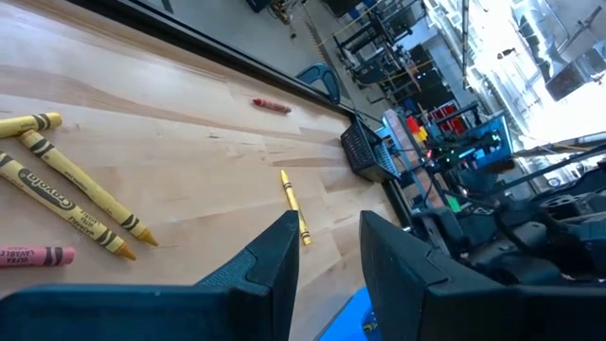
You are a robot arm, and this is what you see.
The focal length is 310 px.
Q1. If the arm must stay on the far side of the yellow crayon near (34, 141) from the red crayon near (259, 102), which side of the yellow crayon near (34, 141) should it be on, left or right?
A1. left

Q2. Moving the yellow crayon near (34, 141) only sideways to close the gap with the red crayon near (259, 102), does it go right or left?
A2. right

Q3. Would turning the camera left swing it toward or away from the pink crayon near (17, 256)?
A3. toward

